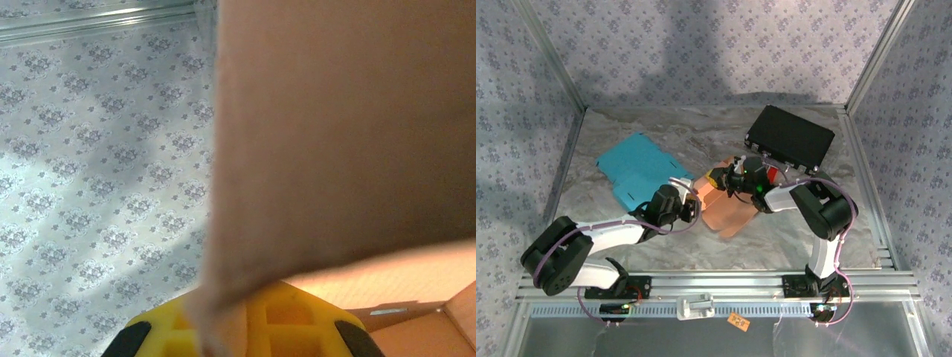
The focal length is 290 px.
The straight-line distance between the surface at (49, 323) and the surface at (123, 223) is 25.3 centimeters.
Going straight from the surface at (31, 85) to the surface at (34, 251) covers 35.4 centimeters.
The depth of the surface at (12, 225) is 60.0 centimeters.
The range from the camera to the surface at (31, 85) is 61.2 centimeters.
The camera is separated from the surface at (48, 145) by 61.6 centimeters.
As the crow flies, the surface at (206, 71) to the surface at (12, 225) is 53.5 centimeters.
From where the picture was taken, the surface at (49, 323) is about 60.7 centimeters away.
